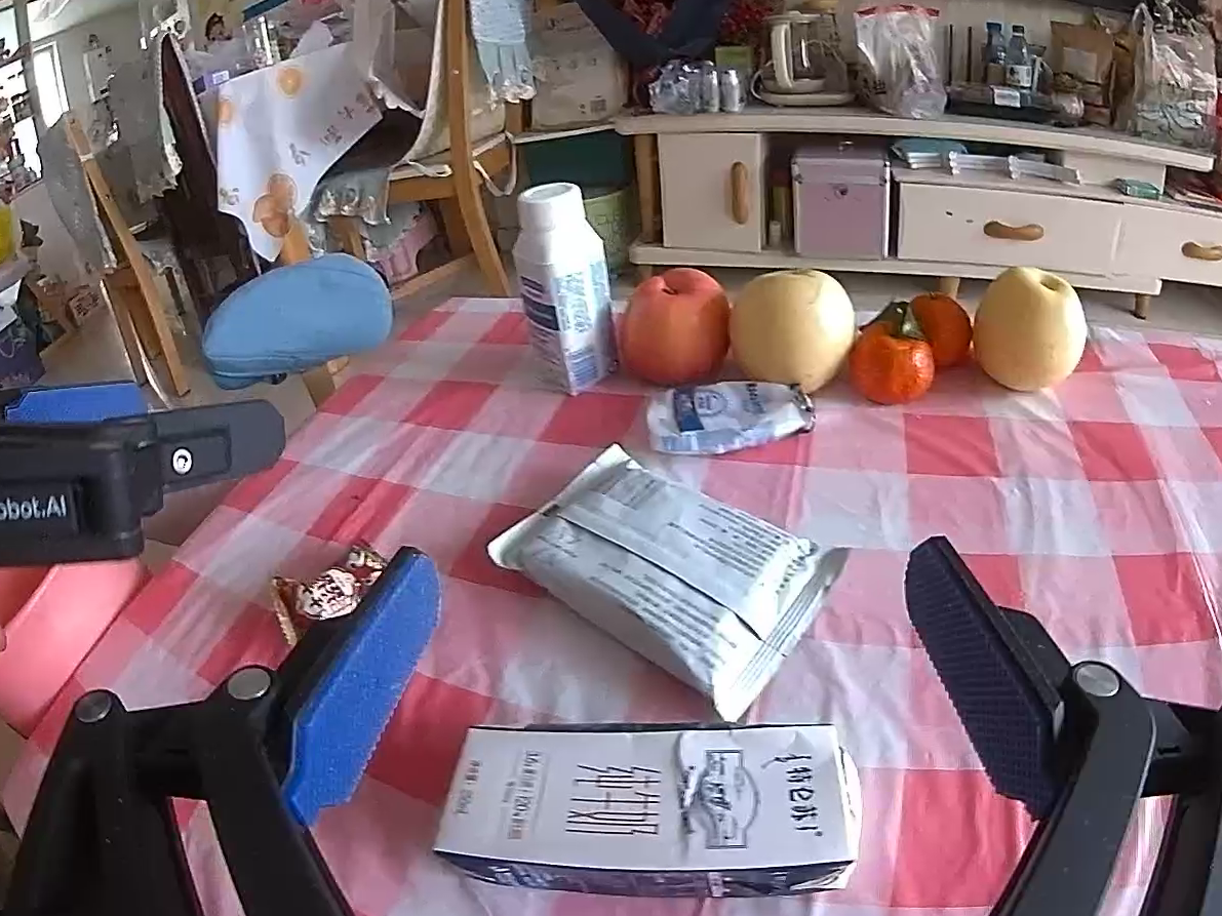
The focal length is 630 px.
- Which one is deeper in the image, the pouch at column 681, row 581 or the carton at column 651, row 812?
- The pouch is more distant.
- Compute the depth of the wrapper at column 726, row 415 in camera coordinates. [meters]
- About 0.350 m.
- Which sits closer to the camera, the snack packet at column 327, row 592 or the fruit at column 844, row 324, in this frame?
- The snack packet, by the look of it.
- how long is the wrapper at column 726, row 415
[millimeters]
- Maybe 94 mm.
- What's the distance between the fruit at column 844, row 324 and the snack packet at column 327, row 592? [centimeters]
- Somewhere around 31.8 cm.
